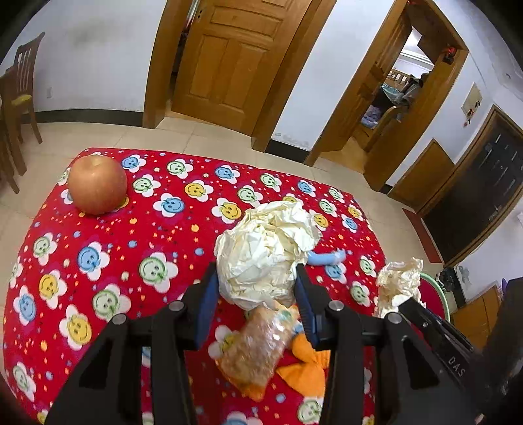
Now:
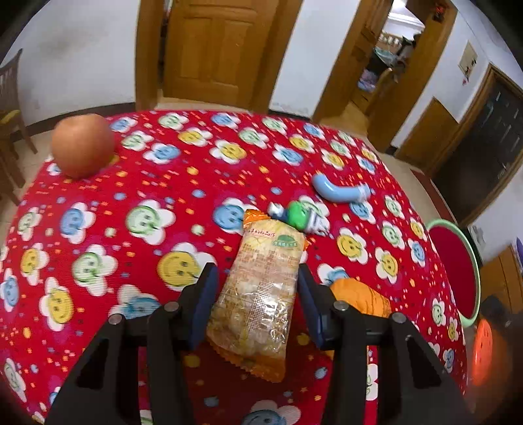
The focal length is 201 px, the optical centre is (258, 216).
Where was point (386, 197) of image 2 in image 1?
[362, 257]
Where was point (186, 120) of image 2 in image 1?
[192, 169]
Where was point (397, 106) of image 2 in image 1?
[397, 145]
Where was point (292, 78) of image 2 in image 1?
[297, 111]
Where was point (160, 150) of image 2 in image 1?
[167, 201]
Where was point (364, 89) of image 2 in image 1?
[367, 125]
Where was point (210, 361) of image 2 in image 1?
[200, 382]
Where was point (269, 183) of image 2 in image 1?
hidden
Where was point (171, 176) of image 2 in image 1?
[176, 231]
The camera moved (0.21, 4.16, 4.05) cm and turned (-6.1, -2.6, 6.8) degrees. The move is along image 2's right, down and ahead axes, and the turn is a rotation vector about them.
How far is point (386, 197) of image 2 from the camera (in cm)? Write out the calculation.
In image 1: (362, 257)
Lens distortion: too large to triangulate
Depth by eye ≈ 24.5 cm
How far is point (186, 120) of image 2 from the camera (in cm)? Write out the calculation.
In image 1: (192, 169)
Lens distortion: too large to triangulate
Depth by eye ≈ 23.8 cm
